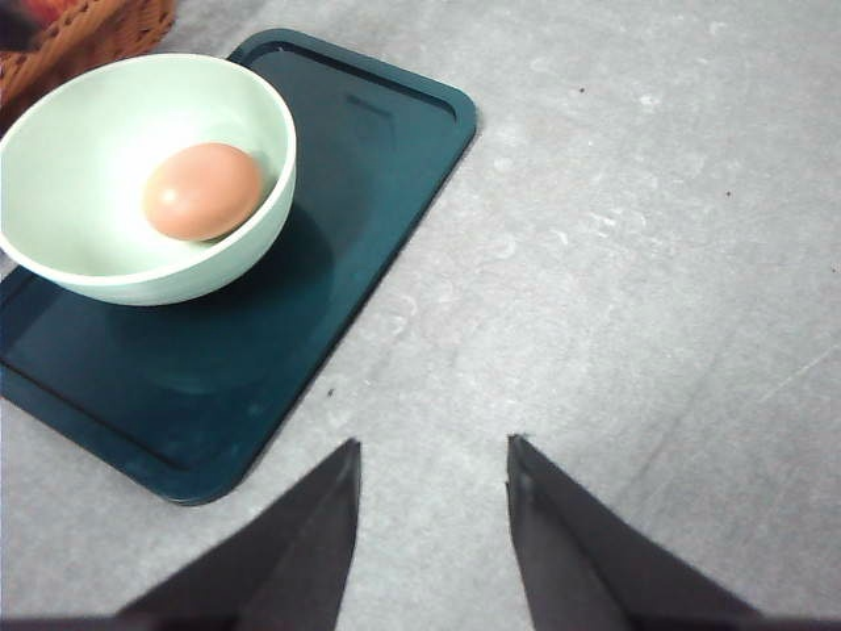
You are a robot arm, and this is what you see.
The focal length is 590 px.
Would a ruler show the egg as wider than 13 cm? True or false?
False

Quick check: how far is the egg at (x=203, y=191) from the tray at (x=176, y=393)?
Somewhere around 9.4 cm.

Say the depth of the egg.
27.5 cm from the camera.

